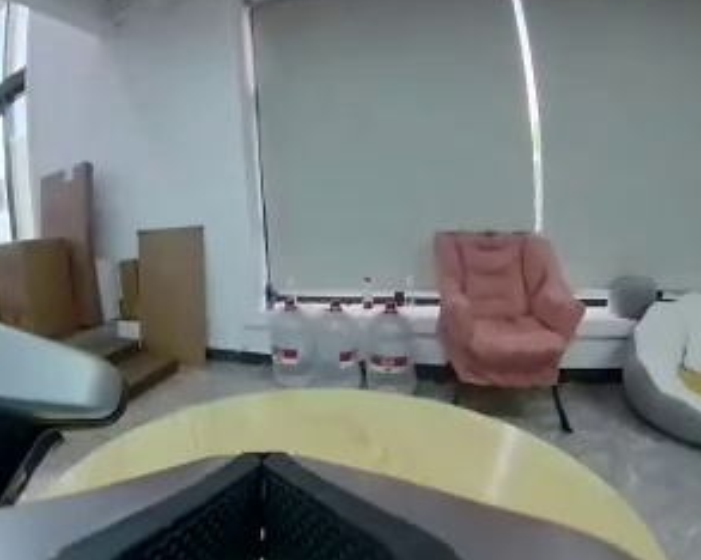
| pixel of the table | (455, 436) |
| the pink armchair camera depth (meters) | 1.82 |
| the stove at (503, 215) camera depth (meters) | Stove not found. |
